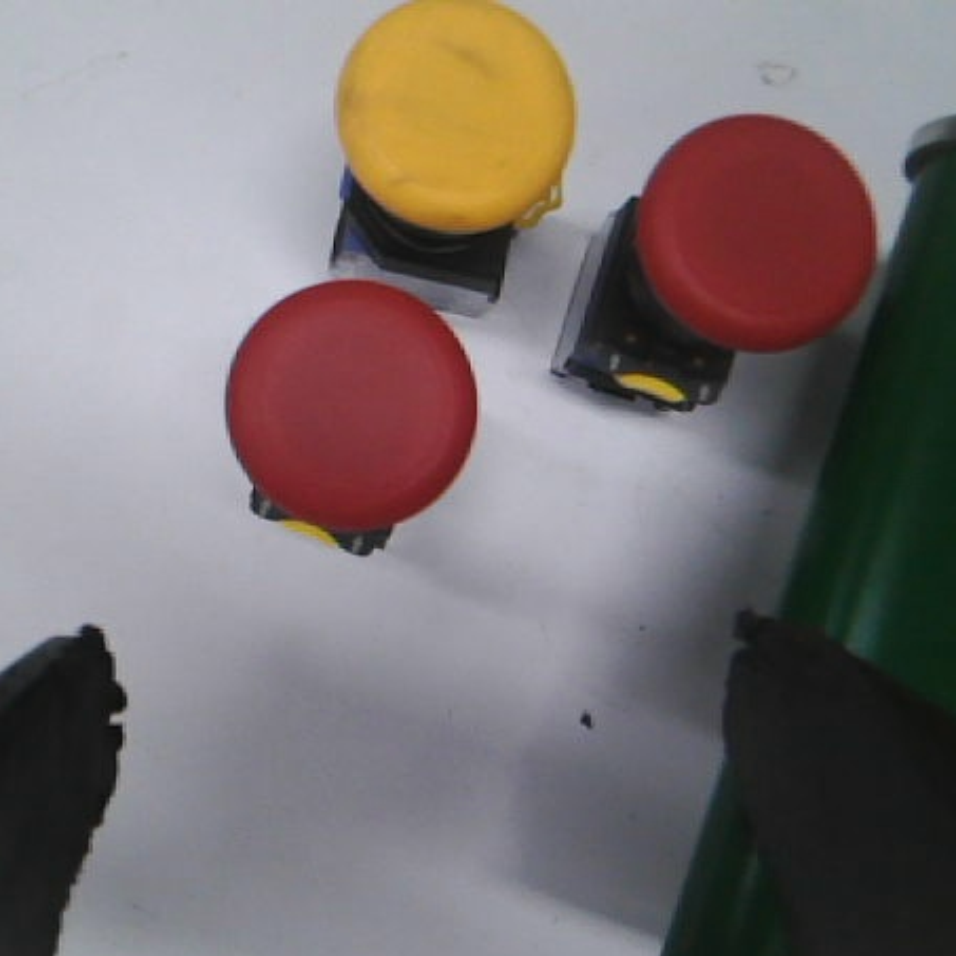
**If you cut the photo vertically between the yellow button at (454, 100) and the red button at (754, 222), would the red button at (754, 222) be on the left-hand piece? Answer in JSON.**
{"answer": "no"}

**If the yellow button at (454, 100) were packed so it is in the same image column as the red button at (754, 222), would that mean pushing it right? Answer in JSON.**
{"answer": "yes"}

